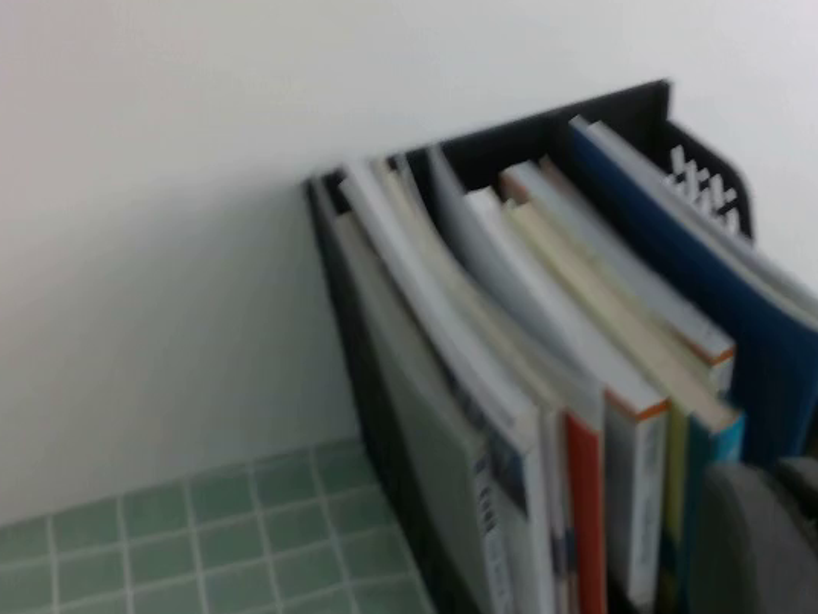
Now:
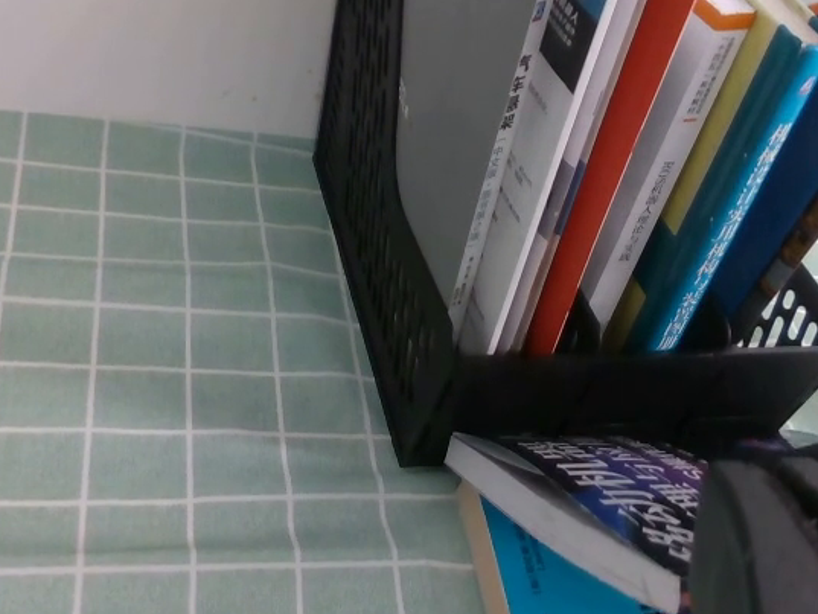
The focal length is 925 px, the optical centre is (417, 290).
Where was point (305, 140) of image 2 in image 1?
[353, 438]
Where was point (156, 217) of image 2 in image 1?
[244, 562]
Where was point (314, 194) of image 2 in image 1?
[373, 489]
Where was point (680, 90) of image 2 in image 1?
[630, 458]
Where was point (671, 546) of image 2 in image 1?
out of view
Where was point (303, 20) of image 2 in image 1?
[325, 355]
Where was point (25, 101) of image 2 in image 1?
[117, 484]
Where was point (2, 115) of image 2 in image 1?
[101, 502]
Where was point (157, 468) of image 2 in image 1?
out of view
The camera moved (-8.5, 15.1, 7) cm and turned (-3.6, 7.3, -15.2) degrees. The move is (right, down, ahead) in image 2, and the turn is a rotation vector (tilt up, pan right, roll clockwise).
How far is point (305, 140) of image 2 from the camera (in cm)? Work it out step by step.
Match in image 1: (353, 438)
Lens distortion: small
With the camera's turn undone = (353, 438) rotated by (3.6, -7.3, 15.2) degrees = (206, 344)
Parallax in y = 344 - 140 = 204 px
Pixels from centre = 344 - 290 = 54 px
Depth = (focal length * move down - pixels from centre * move ahead) / parallax = (925 * 15.1 - 54 * 7) / 204 = (13967.5 - 378) / 204 = 13589.5 / 204 = 66.6 cm
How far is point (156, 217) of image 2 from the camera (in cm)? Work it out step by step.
Match in image 1: (244, 562)
Lens distortion: small
With the camera's turn undone = (244, 562) rotated by (3.6, -7.3, 15.2) degrees = (63, 438)
Parallax in y = 438 - 217 = 221 px
Pixels from centre = 438 - 290 = 148 px
Depth = (focal length * move down - pixels from centre * move ahead) / parallax = (925 * 15.1 - 148 * 7) / 221 = (13967.5 - 1036) / 221 = 12931.5 / 221 = 58.5 cm
